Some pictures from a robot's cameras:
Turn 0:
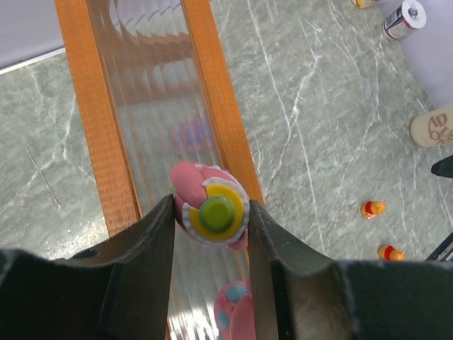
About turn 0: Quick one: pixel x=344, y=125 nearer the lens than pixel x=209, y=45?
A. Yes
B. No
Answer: B
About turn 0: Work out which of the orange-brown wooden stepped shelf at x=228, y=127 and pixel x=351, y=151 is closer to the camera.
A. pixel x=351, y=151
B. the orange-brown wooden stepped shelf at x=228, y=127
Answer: B
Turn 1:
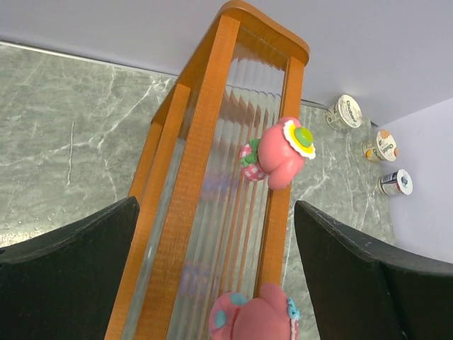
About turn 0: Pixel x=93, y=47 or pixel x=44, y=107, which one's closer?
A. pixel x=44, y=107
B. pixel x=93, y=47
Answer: B
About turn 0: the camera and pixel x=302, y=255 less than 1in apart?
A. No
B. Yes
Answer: A
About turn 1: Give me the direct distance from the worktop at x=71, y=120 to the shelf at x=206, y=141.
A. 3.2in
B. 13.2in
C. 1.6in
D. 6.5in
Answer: B
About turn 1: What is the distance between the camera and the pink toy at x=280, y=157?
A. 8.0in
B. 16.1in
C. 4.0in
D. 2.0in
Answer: A
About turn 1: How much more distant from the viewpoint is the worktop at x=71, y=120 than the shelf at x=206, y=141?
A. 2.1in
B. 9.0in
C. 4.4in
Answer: B
